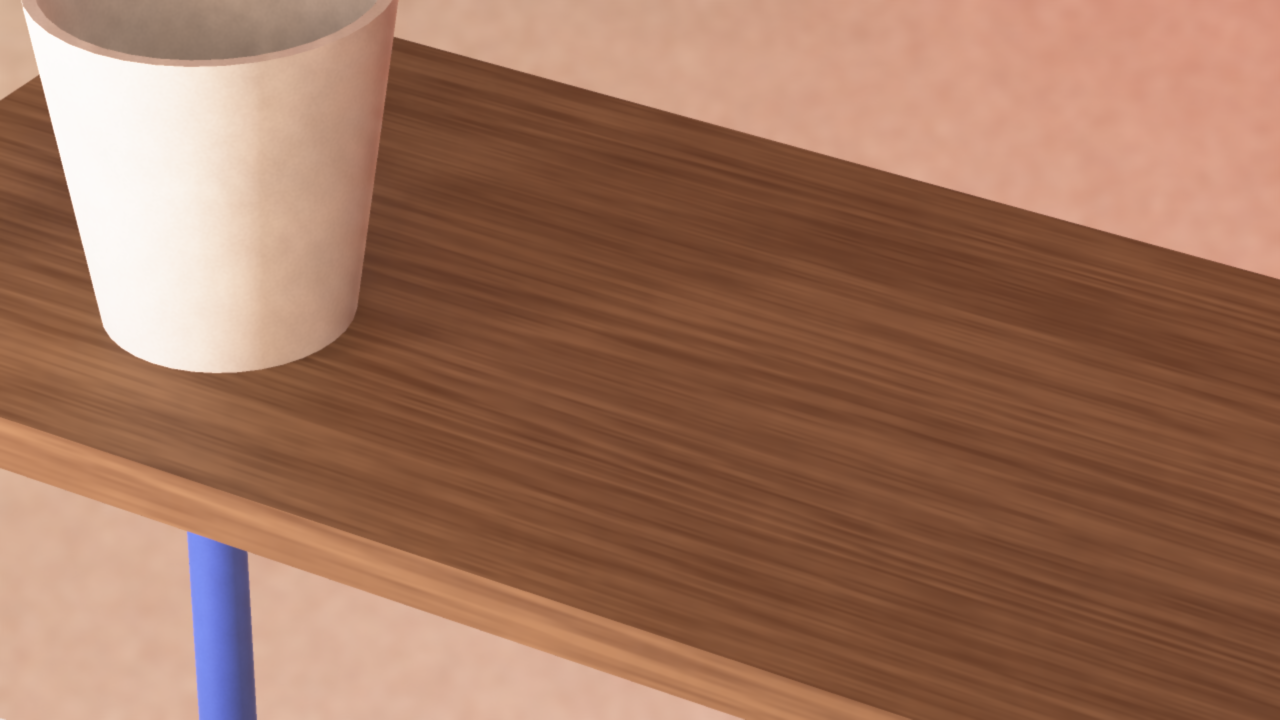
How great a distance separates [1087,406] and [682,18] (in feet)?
7.265

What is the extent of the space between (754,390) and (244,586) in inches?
11.73

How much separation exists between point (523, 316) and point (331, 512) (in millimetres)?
88

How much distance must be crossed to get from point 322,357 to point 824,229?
4.90 inches

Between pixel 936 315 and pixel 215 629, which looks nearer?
pixel 936 315

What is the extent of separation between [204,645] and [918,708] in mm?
407

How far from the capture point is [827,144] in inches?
119.14

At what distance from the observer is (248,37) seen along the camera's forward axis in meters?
1.022

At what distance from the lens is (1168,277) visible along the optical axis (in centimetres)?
103.1

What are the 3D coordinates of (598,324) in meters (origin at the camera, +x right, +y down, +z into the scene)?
(-0.009, -0.008, 1.014)

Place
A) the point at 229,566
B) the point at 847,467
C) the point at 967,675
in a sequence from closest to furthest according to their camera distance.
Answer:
the point at 967,675 → the point at 847,467 → the point at 229,566

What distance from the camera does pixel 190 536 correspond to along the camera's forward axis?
1.242 metres

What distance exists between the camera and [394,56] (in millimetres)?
1124

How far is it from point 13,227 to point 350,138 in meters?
0.113

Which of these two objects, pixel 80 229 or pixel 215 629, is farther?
pixel 215 629

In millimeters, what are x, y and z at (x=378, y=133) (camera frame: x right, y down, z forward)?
(-56, -49, 992)

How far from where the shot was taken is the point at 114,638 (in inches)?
99.94

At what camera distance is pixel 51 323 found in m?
1.015

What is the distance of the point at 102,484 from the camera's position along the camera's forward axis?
3.196ft

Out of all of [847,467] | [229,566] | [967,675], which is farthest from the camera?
[229,566]

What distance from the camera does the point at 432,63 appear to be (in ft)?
3.677

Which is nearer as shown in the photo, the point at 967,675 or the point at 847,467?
the point at 967,675

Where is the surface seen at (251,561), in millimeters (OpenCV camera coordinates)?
(-219, 114, 2604)
